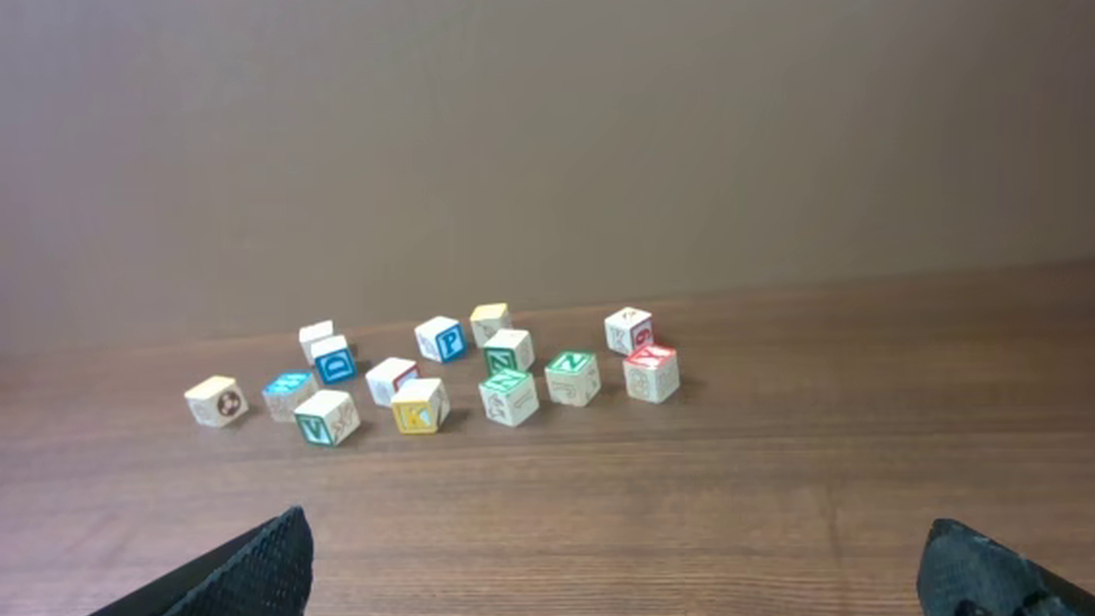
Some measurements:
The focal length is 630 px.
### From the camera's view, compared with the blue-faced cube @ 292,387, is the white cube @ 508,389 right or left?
right

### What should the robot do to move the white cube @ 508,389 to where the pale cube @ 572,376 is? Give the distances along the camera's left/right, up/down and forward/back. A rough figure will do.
5 centimetres right, 1 centimetre up, 1 centimetre forward

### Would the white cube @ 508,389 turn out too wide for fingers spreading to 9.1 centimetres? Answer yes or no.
no

